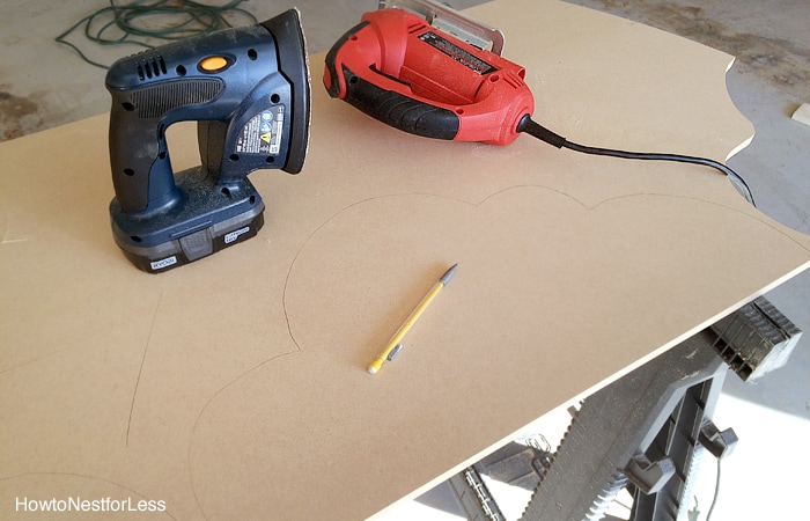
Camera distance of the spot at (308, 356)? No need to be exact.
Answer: About 77 cm.
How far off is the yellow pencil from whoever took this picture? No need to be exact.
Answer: About 80 cm.
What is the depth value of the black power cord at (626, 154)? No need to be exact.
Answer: About 97 cm.
